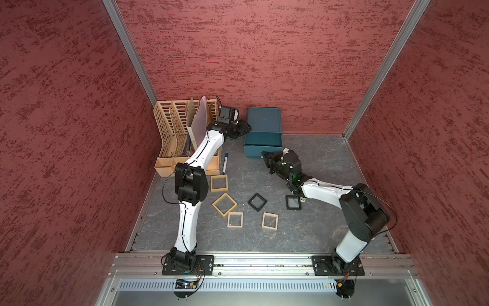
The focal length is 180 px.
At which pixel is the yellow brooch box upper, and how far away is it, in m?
(218, 183), 1.005 m
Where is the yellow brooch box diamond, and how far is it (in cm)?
(224, 204), 92.9 cm
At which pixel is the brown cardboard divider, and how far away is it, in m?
(191, 110), 0.969 m
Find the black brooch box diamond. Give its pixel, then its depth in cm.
(258, 209), 91.3 cm
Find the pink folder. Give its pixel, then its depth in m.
(200, 120), 0.940 m
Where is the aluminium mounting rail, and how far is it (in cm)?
(232, 267), 76.7 cm
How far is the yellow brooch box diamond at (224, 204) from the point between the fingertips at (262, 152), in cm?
32.5
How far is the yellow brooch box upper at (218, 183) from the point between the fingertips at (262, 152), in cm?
31.2
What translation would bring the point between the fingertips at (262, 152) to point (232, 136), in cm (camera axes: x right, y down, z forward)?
-14.9, -7.7, 0.7
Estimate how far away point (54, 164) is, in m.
0.528
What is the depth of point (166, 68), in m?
0.926
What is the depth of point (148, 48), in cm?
85.3
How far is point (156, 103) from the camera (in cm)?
100.4
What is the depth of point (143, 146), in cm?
97.4
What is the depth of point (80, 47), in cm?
60.8
